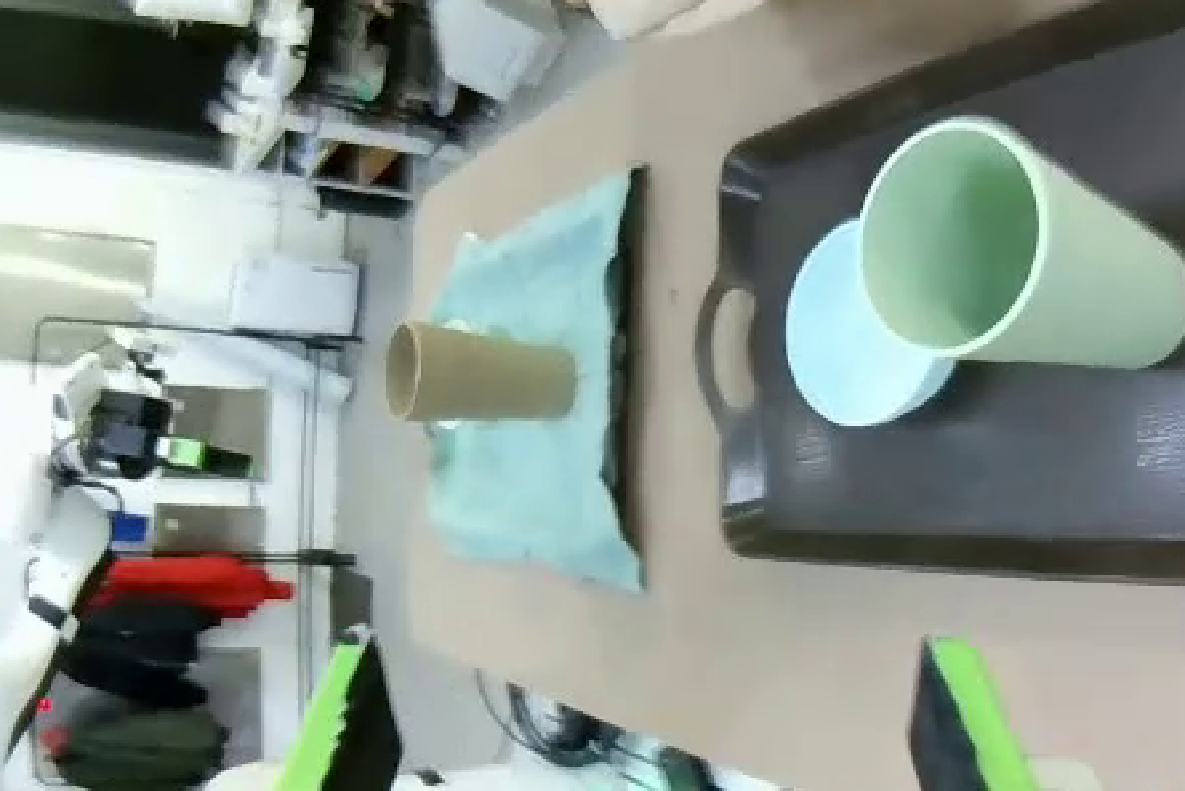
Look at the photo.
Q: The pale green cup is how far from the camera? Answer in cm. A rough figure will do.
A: about 40cm
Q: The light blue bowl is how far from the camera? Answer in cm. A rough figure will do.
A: about 52cm
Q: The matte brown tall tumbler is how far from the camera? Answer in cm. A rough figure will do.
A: about 78cm
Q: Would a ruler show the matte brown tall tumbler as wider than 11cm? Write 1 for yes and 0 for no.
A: 0
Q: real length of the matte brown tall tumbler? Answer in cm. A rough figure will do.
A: about 17cm
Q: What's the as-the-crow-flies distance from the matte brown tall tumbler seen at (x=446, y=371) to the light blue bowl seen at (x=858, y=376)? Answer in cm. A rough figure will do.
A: about 39cm
